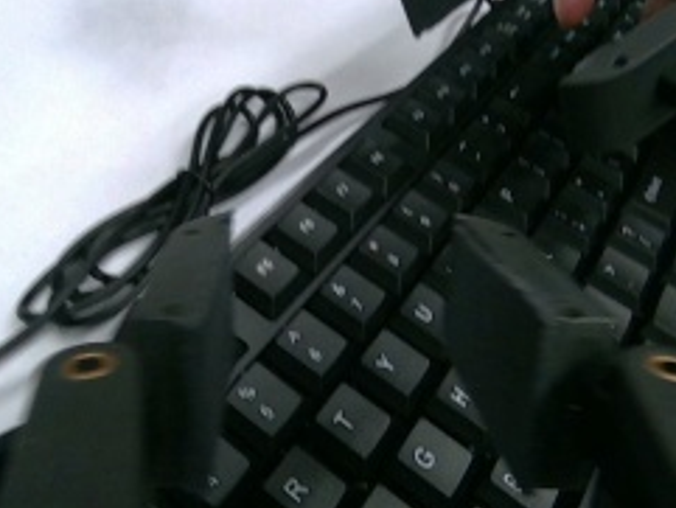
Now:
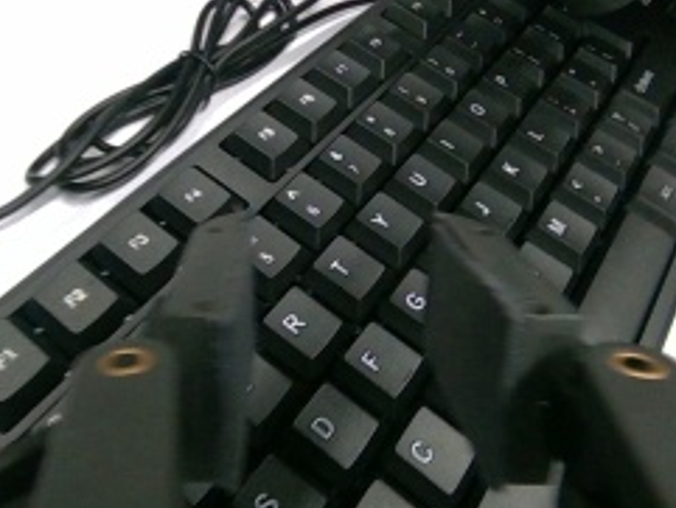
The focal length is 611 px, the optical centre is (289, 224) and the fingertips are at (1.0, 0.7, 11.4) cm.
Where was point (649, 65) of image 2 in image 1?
[656, 171]
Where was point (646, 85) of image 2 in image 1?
[655, 193]
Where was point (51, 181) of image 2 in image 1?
[46, 318]
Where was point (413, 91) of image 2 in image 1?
[417, 211]
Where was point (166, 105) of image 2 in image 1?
[165, 226]
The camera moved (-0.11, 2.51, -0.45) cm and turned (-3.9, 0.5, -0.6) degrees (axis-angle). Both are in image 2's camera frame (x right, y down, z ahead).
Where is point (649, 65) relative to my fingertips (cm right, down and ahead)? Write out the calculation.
Match in image 1: (656, 171)
Lens distortion: small
Without the rotation = (656, 171) rotated by (3.9, -0.5, 0.6) degrees = (652, 133)
Parallax in y = 133 − 65 = 68 px
Pixels from centre = 133 − 224 = -91 px
Depth = (focal length × move down − pixels from centre × move ahead) / parallax = (611 × 2.51 − (-91) × (-0.45)) / 68 = (1533.61 − 40.95) / 68 = 1492.66 / 68 = 22.0 cm
Right of the camera = (x − centre x) × depth / focal length = (649 − 289) × 22.0 / 611 = 13.0 cm
Down from the camera = (y − centre y) × depth / focal length = (65 − 224) × 22.0 / 611 = -5.7 cm
From the fingertips = (right, down, depth) − fingertips = (13.0, -5.7, 22.0) − (1.0, 0.7, 11.4) = (12.0, -6.4, 10.6) cm
Between the fingers? no
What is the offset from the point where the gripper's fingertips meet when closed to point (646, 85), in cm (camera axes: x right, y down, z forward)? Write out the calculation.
Match in image 1: (655, 193)
Lens distortion: small
Without the rotation = (655, 193) rotated by (3.9, -0.5, 0.6) degrees = (650, 155)
Parallax in y = 155 − 85 = 70 px
Pixels from centre = 155 − 224 = -69 px
Depth = (focal length × move down − pixels from centre × move ahead) / parallax = (611 × 2.51 − (-69) × (-0.45)) / 70 = (1533.61 − 31.05) / 70 = 1502.56 / 70 = 21.5 cm
Right of the camera = (x − centre x) × depth / focal length = (646 − 289) × 21.5 / 611 = 12.6 cm
Down from the camera = (y − centre y) × depth / focal length = (85 − 224) × 21.5 / 611 = -4.9 cm
From the fingertips = (right, down, depth) − fingertips = (12.6, -4.9, 21.5) − (1.0, 0.7, 11.4) = (11.6, -5.6, 10.1) cm
Between the fingers? no
